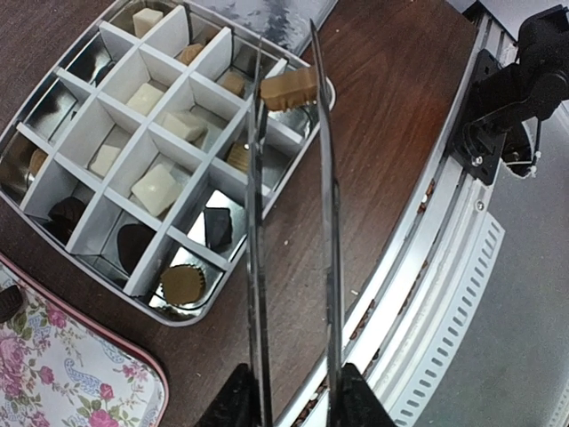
To slide the tray at (77, 129) to the nearest side edge of the photo, which way should it move, right or left?

Left.

Should a rope on the tray at (77, 129) be pulled leftwards to centre it in the frame?

No.

